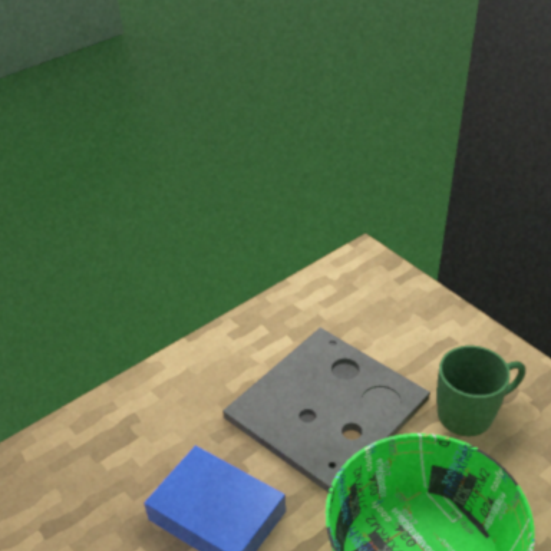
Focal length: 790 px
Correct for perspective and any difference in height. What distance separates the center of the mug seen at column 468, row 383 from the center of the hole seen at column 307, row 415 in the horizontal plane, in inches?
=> 8
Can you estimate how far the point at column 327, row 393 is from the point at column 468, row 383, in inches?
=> 7
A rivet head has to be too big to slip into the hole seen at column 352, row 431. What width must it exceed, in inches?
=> 1
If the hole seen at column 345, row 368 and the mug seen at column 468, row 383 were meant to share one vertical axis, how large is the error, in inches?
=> 7
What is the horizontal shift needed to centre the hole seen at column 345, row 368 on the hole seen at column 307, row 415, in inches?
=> 4
